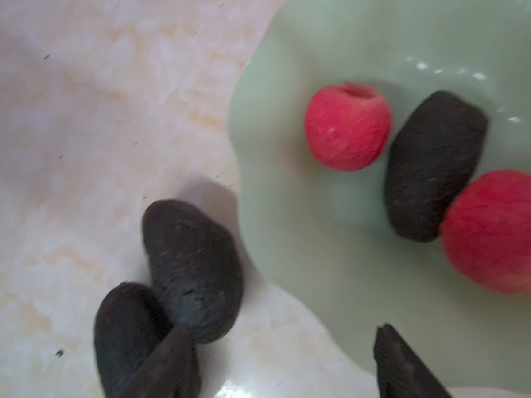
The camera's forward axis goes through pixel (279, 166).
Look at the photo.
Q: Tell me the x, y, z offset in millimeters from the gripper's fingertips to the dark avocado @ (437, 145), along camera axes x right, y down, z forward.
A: (88, -64, 70)
